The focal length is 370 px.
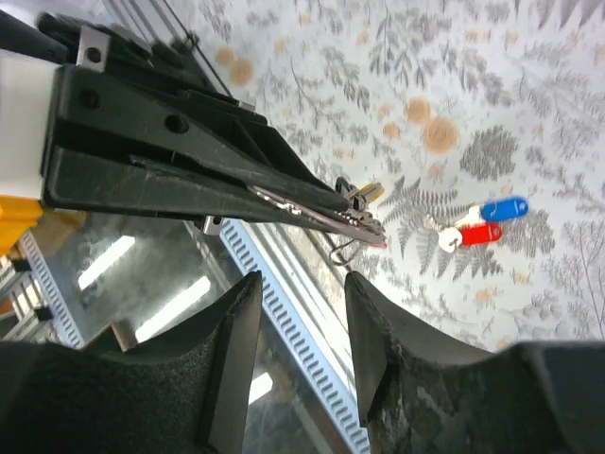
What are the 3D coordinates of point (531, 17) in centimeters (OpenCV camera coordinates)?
(24.8, -23.4, 40.1)

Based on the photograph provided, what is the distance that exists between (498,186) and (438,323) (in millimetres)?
171

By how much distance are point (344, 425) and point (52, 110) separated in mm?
471

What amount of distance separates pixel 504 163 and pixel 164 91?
0.37m

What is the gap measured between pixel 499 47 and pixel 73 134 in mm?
441

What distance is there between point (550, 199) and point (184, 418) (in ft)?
1.46

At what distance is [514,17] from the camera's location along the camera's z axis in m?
0.41

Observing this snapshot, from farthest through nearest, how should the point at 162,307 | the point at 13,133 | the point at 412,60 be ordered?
the point at 162,307 > the point at 412,60 > the point at 13,133

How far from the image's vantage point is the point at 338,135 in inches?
18.84

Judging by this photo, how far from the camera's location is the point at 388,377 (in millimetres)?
71

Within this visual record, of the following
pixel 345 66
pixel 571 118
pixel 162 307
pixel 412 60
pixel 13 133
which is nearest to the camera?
pixel 13 133

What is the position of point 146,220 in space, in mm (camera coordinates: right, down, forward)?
(-255, -17, 592)

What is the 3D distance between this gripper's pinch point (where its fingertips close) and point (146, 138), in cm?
8.7

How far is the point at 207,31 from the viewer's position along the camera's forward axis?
548mm

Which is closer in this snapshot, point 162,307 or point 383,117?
point 383,117

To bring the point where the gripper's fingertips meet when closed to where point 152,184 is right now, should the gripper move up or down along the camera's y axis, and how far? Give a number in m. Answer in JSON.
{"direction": "up", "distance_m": 0.039}

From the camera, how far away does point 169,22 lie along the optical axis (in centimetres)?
57.1

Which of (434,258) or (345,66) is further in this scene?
(345,66)

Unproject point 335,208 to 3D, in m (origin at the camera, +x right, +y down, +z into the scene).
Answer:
(0.013, -0.010, 0.161)

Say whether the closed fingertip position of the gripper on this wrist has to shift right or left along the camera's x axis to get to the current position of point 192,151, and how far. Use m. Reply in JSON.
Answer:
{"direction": "left", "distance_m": 0.047}

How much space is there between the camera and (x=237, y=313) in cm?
9.8

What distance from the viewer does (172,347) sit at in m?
0.07

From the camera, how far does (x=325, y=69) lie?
1.587 ft

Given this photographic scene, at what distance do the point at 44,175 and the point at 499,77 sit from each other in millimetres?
444

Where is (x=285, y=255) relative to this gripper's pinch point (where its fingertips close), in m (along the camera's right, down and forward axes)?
(-0.026, 0.015, 0.355)

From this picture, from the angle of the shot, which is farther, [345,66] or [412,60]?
[345,66]

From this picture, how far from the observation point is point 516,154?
407mm
